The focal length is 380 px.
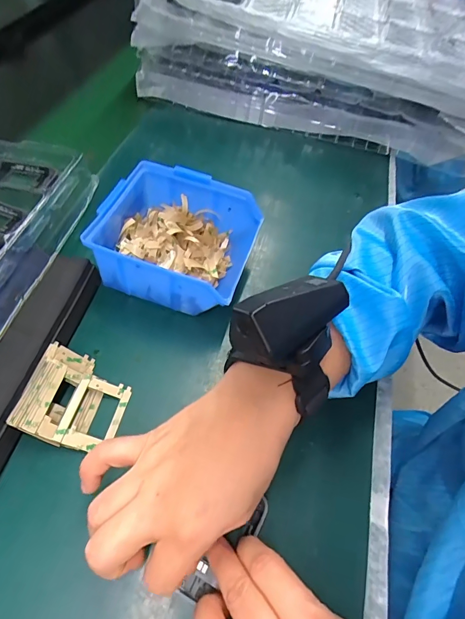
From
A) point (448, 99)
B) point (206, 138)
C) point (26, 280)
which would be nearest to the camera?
point (26, 280)

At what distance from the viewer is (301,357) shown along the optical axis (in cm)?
20.3

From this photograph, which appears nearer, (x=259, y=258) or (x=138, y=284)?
(x=138, y=284)

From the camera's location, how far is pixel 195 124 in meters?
0.568

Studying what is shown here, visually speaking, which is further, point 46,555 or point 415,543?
point 415,543

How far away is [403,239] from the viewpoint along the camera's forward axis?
0.257 m

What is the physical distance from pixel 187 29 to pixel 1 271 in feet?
1.217

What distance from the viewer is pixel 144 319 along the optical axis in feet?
1.157

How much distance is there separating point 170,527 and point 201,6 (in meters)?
0.526

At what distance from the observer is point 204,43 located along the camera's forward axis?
47.9 centimetres

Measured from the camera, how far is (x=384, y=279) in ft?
0.845

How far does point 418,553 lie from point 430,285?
197 mm

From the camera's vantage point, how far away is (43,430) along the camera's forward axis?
0.268 metres

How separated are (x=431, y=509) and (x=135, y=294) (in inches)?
11.93

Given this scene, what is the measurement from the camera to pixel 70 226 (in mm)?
357

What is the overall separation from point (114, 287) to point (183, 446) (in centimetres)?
19.0

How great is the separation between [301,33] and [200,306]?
14.56 inches

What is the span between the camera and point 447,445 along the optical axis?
0.313 metres

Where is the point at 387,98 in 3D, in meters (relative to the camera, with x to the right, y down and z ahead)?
(0.207, -0.282, 0.504)

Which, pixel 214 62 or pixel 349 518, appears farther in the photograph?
pixel 214 62

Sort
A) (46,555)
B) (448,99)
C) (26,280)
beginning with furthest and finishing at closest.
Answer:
(448,99) → (26,280) → (46,555)

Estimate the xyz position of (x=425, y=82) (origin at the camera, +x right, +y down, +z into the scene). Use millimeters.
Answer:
(240, -283, 471)

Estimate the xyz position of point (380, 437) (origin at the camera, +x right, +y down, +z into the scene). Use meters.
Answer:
(0.120, 0.104, 0.306)
